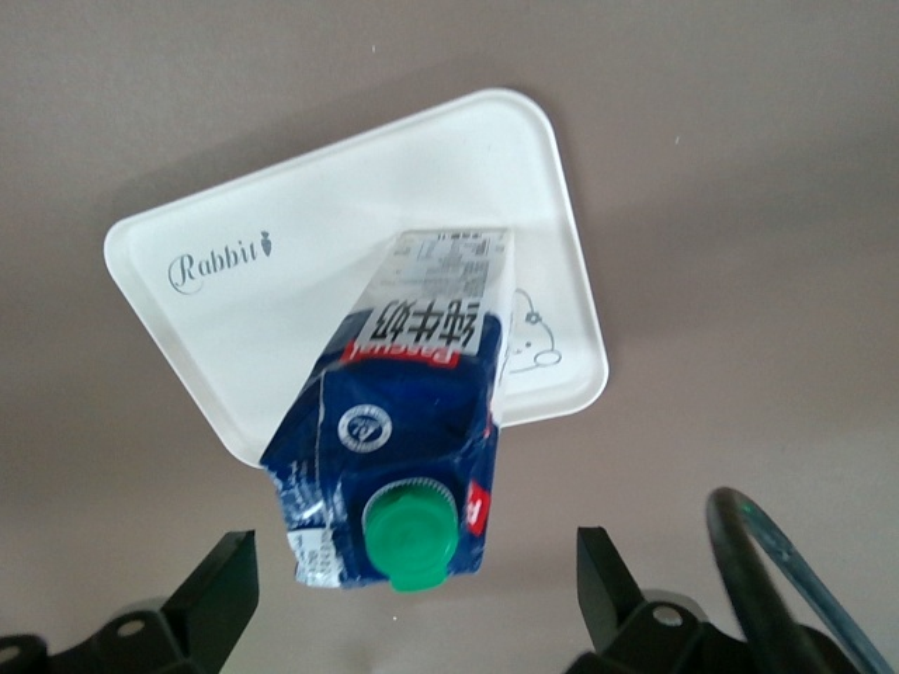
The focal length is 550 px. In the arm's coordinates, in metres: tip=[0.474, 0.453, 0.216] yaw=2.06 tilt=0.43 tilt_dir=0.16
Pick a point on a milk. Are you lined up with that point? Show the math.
Milk: at (408, 421)
Where the gripper would land: (422, 511)
Gap right in the image ~ -0.008 m
Gap up in the image ~ 0.018 m
Image right, in the arm's axes = (cos(yaw), sin(yaw)) = (cos(2.06), sin(2.06)) = (-0.470, 0.883)
Image up, in the arm's axes = (-sin(yaw), cos(yaw)) = (-0.883, -0.470)
Move = gap right * image right + gap up * image up = -0.008 * (-0.470, 0.883) + 0.018 * (-0.883, -0.470) = (-0.012, -0.016) m
Target = tip + move = (0.474, 0.453) + (-0.012, -0.016) = (0.462, 0.437) m
Length of the move = sqrt((-0.012)**2 + (-0.016)**2) = 0.02000 m
Lined up (within 0.02 m)? 0.02000 >= 0.02, so no
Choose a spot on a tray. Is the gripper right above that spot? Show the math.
Tray: at (337, 211)
Where the gripper would land: (422, 511)
Gap right in the image ~ -0.087 m
Gap up in the image ~ 0.037 m
Image right, in the arm's axes = (cos(yaw), sin(yaw)) = (cos(2.06), sin(2.06)) = (-0.470, 0.883)
Image up, in the arm's axes = (-sin(yaw), cos(yaw)) = (-0.883, -0.470)
Move = gap right * image right + gap up * image up = -0.087 * (-0.470, 0.883) + 0.037 * (-0.883, -0.470) = (0.008, -0.094) m
Target = tip + move = (0.474, 0.453) + (0.008, -0.094) = (0.482, 0.359) m
Length of the move = sqrt(0.008**2 + (-0.094)**2) = 0.094 m
Lined up (within 0.02 m)? 0.094 >= 0.02, so no
